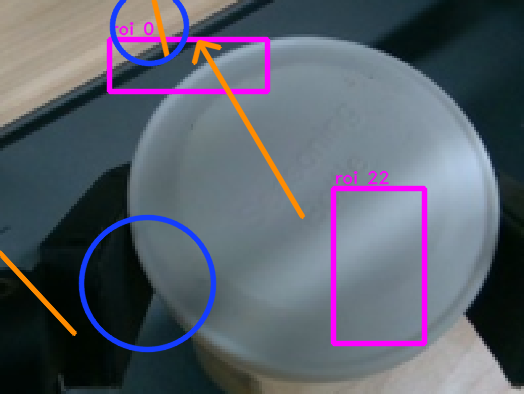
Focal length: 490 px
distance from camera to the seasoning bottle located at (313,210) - 81 mm
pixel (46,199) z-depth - 296 mm
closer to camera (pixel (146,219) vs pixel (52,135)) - pixel (146,219)
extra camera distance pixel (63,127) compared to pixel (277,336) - 246 mm
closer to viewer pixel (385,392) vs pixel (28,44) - pixel (385,392)
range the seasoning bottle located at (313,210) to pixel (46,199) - 257 mm
